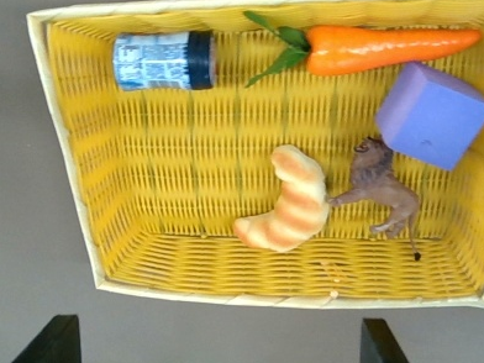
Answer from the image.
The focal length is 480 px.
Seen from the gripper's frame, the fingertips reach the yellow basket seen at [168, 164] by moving 7.5 centimeters to the left, 1.3 centimeters up and 31.9 centimeters forward.
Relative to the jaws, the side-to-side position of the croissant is 5.3 centimeters to the right.
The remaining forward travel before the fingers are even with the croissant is 28.2 centimeters.
